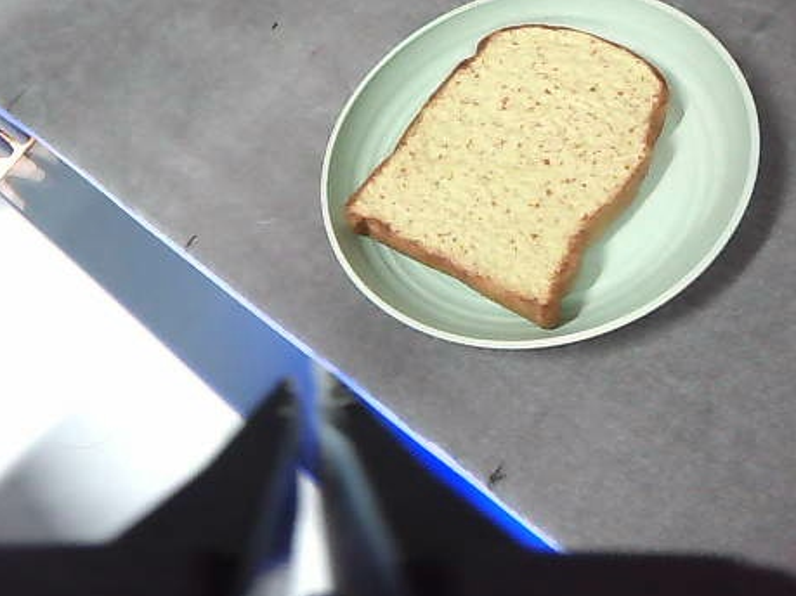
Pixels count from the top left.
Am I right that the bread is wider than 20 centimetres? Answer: No.
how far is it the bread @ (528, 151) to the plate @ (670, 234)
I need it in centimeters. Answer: 7.2 centimetres.
